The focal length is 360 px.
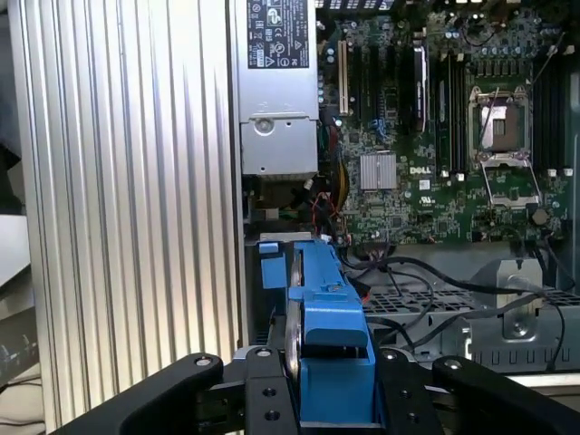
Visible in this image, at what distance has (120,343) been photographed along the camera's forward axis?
1.545 feet

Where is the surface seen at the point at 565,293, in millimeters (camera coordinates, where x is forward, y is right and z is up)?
(430, 336, -90)

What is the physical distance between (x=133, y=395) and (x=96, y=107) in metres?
0.474

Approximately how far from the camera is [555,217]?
17.74 inches

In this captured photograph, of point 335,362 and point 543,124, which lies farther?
point 543,124

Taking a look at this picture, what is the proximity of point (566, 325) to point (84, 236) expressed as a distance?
1.906 ft

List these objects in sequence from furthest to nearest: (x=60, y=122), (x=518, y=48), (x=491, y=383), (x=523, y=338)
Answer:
(x=60, y=122) > (x=518, y=48) > (x=523, y=338) > (x=491, y=383)

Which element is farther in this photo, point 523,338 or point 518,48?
point 518,48

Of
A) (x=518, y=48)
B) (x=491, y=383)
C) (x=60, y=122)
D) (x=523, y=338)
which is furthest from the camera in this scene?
(x=60, y=122)

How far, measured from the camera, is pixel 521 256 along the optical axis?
1.526ft

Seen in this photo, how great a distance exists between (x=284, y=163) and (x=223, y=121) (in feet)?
0.674

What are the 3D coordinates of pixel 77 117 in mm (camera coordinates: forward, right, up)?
(460, -280, 134)

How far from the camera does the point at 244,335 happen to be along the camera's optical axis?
0.975ft

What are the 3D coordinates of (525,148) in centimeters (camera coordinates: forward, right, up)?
(44.2, 29.4, 9.0)

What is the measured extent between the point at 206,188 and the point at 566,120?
46.8 centimetres

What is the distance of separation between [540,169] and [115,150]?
0.545m

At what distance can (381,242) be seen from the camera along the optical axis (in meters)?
0.448

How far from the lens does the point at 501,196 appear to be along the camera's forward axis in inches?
17.64

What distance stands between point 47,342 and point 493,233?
23.89 inches

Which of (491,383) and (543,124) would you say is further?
(543,124)

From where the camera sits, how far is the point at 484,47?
0.434 metres

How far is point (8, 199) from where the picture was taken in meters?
0.562

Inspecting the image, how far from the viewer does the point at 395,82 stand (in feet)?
1.430
